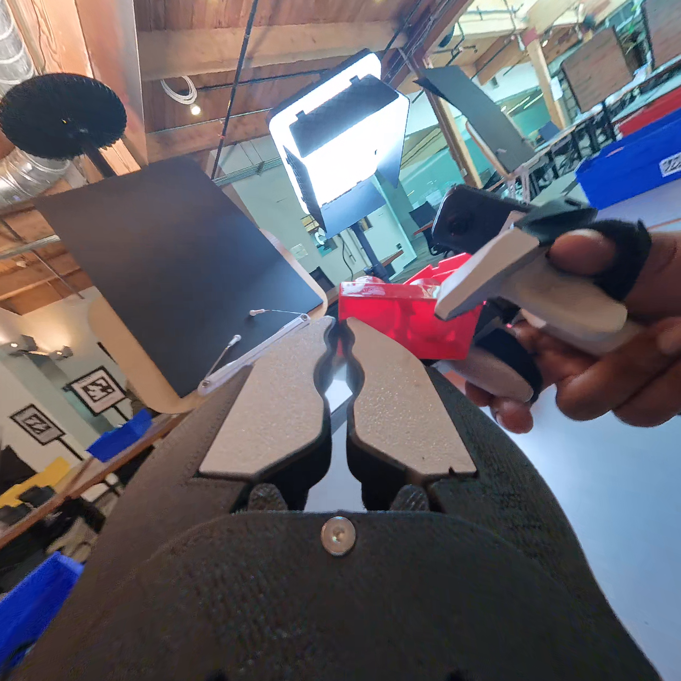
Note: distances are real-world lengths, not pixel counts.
Prompt: The point at <578, 101> to the point at <275, 514>, how far? No need to be exact.
Response: Around 9 ft

Prompt: I need to know: is the point at <242, 305> nearer the camera than the point at <104, 123> is? (Y/N)
Response: Y

Prompt: depth check: the point at <113, 396> beyond the point at <578, 101>? (Y/N)
Response: Y

Prompt: What's the camera depth reading for the point at <27, 408>? No need to be exact.
Response: Around 7 ft

Prompt: What is the distance between the camera and the point at <380, 35>? No need to be exact.
Response: Around 13 ft

Prompt: Now find how far the point at <113, 396> is from the point at <380, 35>. No need to be exact.
Response: Around 18 ft

Prompt: Any idea how far the point at <27, 408> is from the point at <104, 123>? No need to be exact.
Response: Around 7 ft

